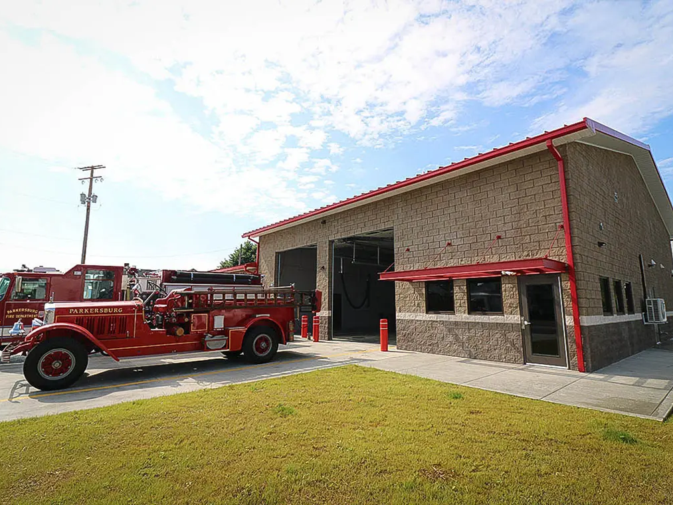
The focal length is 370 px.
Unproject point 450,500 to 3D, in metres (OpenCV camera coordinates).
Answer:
(0.88, 1.93, 2.85)

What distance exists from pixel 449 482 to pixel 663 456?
2364 mm

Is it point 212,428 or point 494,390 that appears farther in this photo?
point 494,390

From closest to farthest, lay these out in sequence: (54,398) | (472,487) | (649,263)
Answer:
(472,487), (54,398), (649,263)

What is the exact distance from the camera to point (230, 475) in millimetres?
3213

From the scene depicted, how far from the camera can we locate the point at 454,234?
10.5 m

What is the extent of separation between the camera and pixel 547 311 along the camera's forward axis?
28.6 ft

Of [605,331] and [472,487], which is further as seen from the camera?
[605,331]

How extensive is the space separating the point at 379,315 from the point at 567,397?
59.5ft

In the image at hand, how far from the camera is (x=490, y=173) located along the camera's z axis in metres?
9.90

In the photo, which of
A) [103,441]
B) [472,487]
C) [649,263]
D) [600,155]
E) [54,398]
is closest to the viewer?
[472,487]

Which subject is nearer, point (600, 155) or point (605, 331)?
point (605, 331)

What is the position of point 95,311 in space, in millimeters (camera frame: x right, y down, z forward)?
(-4971, 1214, 7477)

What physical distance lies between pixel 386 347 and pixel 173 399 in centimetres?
740

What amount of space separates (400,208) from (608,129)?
581 cm

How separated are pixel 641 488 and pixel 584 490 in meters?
0.52

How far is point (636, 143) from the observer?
11.5 metres

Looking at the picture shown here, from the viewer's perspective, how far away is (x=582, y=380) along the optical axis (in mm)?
7260

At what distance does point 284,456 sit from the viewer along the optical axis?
3619 millimetres

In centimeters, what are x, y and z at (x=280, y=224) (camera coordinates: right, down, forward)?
(-260, -131, 1694)

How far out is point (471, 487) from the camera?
9.97 ft

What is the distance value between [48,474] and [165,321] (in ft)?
17.8

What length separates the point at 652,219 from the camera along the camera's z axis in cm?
1658
